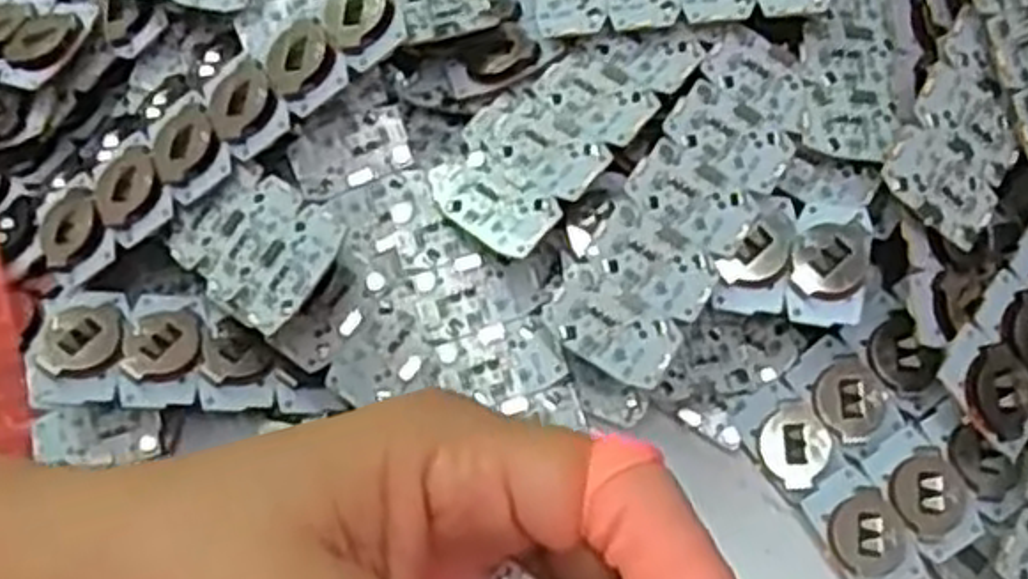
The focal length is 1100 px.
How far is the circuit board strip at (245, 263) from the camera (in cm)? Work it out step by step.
Edge pixels: (181, 214), (304, 305)
Real size ≈ 3.6 cm
Apparent size = √((304 - 181)² + (305 - 214)²) = 153 px
Distance = focal length · real size / apparent size = 1100 · 3.6 / 153 = 25.9 cm
